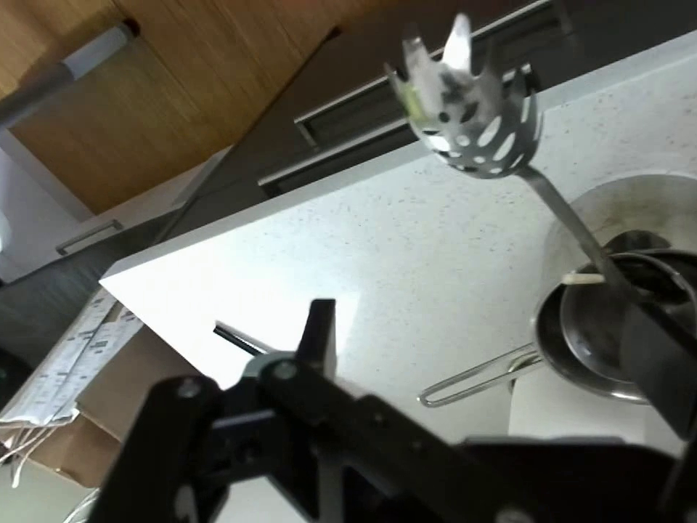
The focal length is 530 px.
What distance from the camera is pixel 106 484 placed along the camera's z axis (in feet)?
0.28

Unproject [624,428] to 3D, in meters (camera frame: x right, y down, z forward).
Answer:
(0.260, 0.158, 0.488)

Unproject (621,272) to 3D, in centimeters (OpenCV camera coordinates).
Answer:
(18.0, 0.7, 34.1)

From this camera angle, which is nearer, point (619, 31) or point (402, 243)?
point (619, 31)

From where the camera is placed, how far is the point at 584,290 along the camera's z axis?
0.35 m

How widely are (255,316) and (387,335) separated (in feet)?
0.56

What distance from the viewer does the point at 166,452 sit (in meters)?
0.09

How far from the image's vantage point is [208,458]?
0.340 feet

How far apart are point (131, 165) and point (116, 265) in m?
1.33

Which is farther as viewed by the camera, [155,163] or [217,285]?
[155,163]

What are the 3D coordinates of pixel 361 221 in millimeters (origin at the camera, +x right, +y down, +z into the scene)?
(13, -39, 520)

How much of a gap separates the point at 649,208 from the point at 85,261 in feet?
4.16

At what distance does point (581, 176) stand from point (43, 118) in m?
1.98

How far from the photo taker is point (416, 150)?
18.19 inches

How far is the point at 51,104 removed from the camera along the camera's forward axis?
184.2 centimetres

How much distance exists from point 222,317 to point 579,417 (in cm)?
44.5

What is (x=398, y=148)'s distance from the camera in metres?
0.49

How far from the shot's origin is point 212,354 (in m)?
0.78

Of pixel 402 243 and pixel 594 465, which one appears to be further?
pixel 402 243

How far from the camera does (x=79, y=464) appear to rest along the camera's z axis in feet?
3.44

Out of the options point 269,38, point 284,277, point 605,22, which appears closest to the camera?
point 605,22

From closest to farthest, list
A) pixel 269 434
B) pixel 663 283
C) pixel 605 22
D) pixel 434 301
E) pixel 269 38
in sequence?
pixel 269 434, pixel 663 283, pixel 605 22, pixel 434 301, pixel 269 38

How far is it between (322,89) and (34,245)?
4.927 feet
